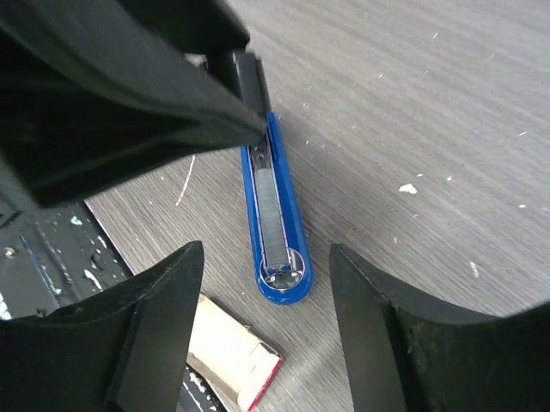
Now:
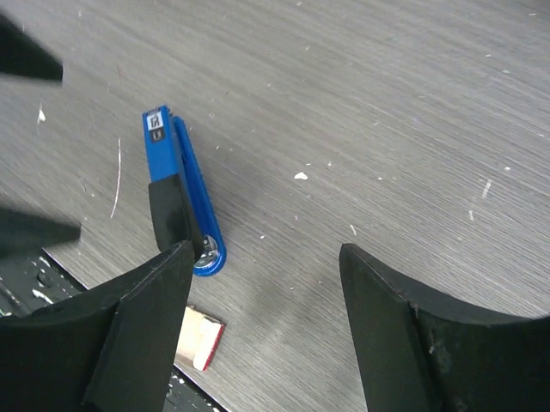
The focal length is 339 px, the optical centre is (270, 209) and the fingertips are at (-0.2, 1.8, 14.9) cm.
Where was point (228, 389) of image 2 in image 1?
out of view
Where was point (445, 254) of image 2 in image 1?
out of view
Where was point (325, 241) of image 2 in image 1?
[432, 278]
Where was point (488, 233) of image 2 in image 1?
out of view
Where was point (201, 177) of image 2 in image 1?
[290, 178]
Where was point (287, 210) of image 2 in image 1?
[385, 229]
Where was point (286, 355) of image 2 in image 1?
out of view
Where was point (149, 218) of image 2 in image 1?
[215, 212]
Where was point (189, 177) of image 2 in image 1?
[277, 176]
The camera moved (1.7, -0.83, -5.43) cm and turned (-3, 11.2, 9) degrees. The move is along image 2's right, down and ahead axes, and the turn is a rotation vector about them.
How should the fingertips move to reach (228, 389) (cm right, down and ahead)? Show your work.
Same point in image 1: out of view, so can't triangulate
Depth by eye: about 26.6 cm
Right of the camera = (x - centre x) * depth / focal length = (228 - 270) * 26.6 / 339 = -3.3 cm
Down from the camera = (y - centre y) * depth / focal length = (389 - 209) * 26.6 / 339 = 14.1 cm
From the fingertips = (right, down, depth) - fingertips = (-3.3, 14.1, 26.6) - (-0.2, 1.8, 14.9) = (-3.1, 12.3, 11.7) cm
Between the fingers? no
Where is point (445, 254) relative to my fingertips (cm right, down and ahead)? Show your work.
Same point in image 1: out of view, so can't triangulate
Depth by eye: about 26.8 cm
Right of the camera: about 14.0 cm
Down from the camera: about 3.6 cm
From the fingertips = (right, down, depth) - fingertips = (14.0, 3.6, 26.8) - (-0.2, 1.8, 14.9) = (14.2, 1.8, 11.9) cm
Between the fingers? no
